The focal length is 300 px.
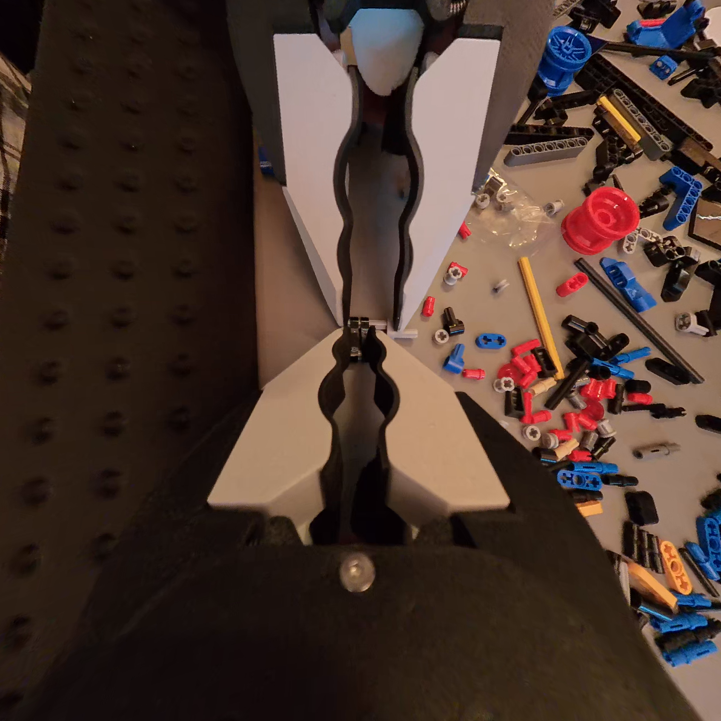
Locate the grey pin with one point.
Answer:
(375, 323)

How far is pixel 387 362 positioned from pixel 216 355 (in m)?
0.07

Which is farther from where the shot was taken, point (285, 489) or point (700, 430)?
point (700, 430)

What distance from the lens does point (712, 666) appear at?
0.14 metres

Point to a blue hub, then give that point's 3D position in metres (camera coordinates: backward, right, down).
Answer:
[563,57], at (-0.191, 0.127, -0.190)

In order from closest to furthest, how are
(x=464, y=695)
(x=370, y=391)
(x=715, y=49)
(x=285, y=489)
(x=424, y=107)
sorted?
1. (x=464, y=695)
2. (x=285, y=489)
3. (x=424, y=107)
4. (x=370, y=391)
5. (x=715, y=49)

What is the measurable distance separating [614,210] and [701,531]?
0.18m

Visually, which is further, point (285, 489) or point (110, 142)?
point (110, 142)

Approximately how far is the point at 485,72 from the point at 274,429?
0.408ft

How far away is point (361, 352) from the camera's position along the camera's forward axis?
153mm

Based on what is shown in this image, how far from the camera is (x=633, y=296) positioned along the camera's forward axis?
0.586 feet

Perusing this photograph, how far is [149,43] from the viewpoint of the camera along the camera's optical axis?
156 millimetres

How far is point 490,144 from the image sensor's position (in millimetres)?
103

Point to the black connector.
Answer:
(356, 346)

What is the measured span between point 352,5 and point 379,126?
103mm

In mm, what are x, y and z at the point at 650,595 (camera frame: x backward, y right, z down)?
(-141, 134, 109)

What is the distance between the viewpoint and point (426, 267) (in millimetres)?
127

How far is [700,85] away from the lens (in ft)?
0.72

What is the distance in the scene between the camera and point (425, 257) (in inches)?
4.87

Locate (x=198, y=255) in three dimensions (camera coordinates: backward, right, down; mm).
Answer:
(-136, -73, -47)
